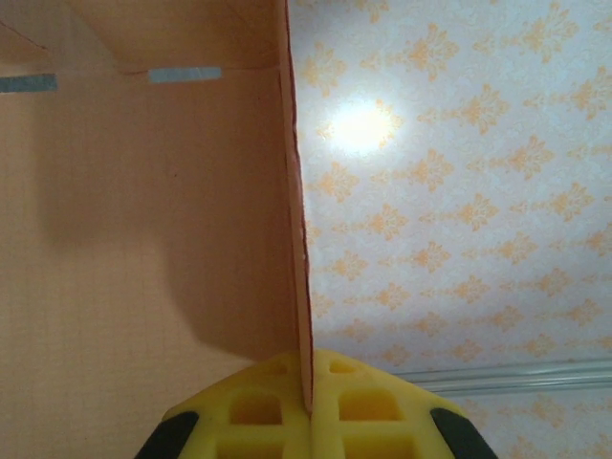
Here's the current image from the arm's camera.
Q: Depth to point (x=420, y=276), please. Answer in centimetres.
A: 58.2
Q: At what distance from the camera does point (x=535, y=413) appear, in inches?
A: 24.4
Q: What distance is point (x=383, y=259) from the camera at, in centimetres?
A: 56.6
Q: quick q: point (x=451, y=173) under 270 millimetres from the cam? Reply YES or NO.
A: NO
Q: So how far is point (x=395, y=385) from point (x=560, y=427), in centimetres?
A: 71.4
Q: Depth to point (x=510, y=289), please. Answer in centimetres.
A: 58.6
